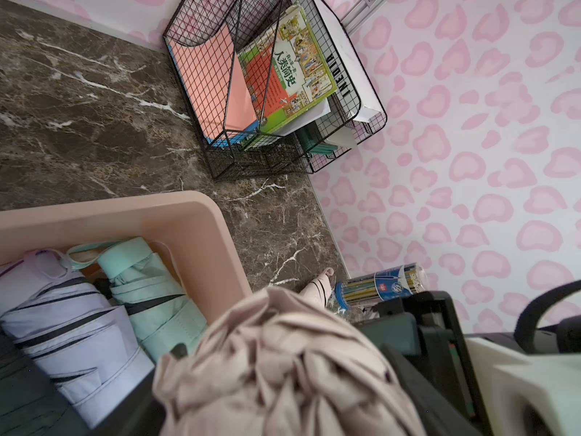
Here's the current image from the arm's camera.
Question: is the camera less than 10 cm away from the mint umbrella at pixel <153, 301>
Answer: no

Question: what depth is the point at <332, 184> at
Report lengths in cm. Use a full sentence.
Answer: Looking through the camera, the point at <332, 184> is about 81.2 cm away.

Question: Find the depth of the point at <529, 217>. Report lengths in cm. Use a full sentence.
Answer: The range from the camera to the point at <529, 217> is 57.8 cm.

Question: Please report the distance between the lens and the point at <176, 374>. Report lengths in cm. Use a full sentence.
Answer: The range from the camera to the point at <176, 374> is 6.6 cm.

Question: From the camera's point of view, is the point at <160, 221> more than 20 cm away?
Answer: yes

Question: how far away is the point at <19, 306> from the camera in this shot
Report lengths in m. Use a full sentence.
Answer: The point at <19, 306> is at a depth of 0.174 m.

